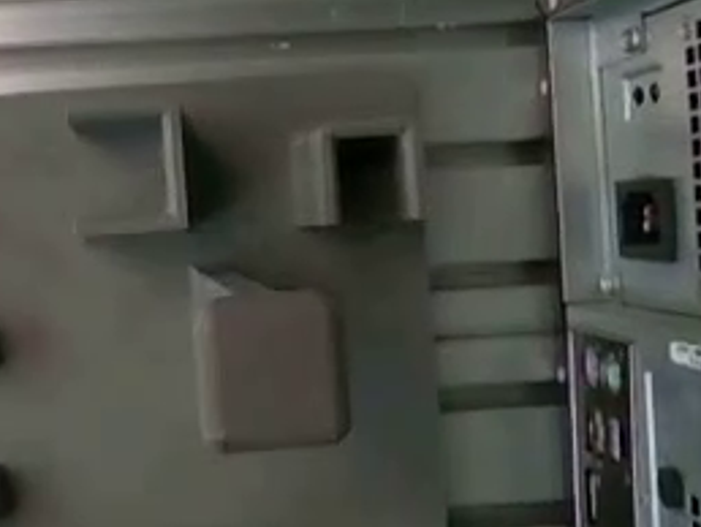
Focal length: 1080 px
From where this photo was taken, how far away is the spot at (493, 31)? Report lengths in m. 0.367 m, roughly.
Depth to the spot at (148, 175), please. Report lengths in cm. 33.8 cm from the camera.
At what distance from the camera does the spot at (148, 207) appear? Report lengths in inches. The camera is 13.3 in from the spot at (148, 207).
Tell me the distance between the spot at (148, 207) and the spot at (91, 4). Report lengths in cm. About 7.0 cm, straight-line.
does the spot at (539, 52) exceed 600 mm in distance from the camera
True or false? False
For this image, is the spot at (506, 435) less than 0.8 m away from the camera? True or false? True
